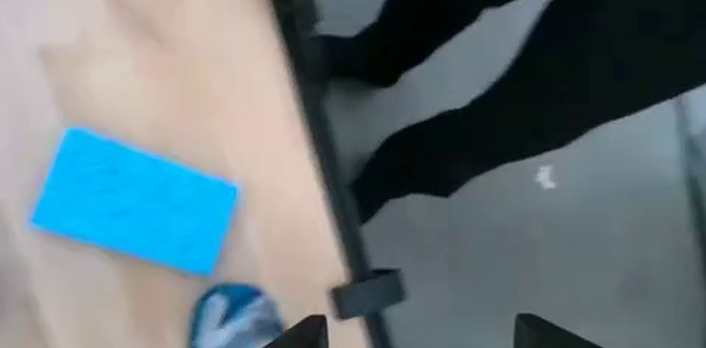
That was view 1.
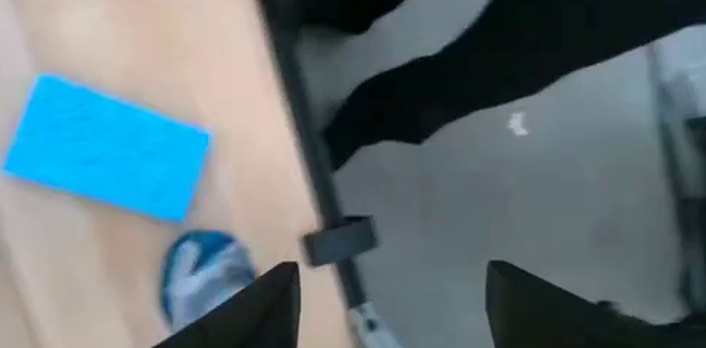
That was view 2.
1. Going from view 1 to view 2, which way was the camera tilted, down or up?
Down.
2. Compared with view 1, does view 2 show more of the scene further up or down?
Down.
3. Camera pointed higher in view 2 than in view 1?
No.
